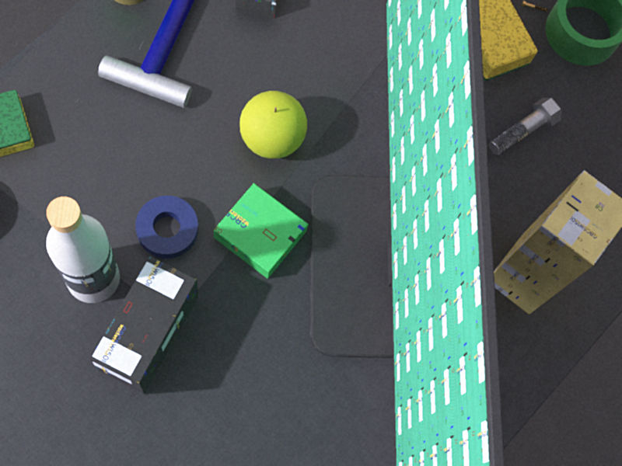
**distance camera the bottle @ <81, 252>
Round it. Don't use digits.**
ninety-seven centimetres

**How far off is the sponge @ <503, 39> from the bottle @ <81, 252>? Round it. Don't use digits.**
sixty centimetres

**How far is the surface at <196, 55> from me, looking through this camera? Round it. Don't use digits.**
one hundred twenty-three centimetres

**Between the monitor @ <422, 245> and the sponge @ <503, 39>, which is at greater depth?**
the sponge

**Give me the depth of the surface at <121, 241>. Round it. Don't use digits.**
one hundred fifteen centimetres

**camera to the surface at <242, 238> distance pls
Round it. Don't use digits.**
one hundred thirteen centimetres

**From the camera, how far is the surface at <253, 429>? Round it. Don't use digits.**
one hundred ten centimetres

